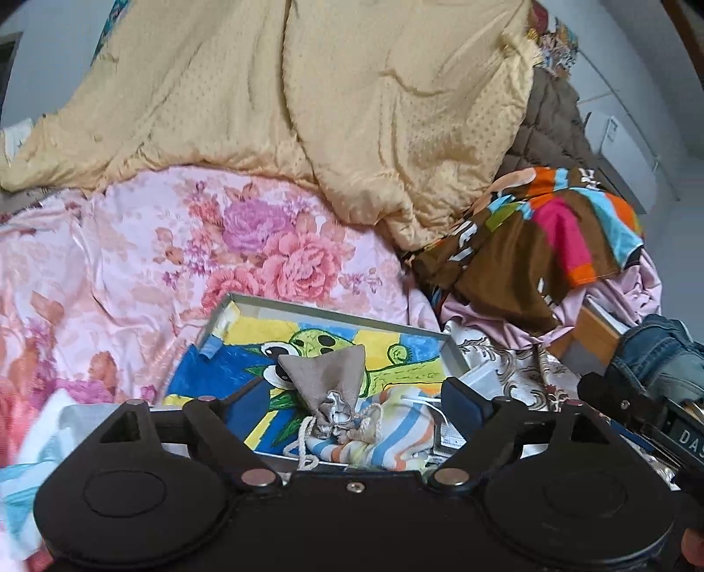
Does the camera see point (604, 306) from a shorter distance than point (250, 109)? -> Yes
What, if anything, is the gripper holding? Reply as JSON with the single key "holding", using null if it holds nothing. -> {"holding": null}
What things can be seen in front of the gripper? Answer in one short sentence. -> There is a tray with a cartoon picture holding small cloth items, a pink floral sheet, a cream bedspread, a pile of colourful fabric and some denim.
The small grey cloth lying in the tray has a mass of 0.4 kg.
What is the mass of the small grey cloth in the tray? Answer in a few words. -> 0.4 kg
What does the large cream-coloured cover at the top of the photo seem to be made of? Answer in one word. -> Fabric
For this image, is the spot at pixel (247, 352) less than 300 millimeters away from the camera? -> No
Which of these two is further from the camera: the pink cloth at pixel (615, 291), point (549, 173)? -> point (549, 173)
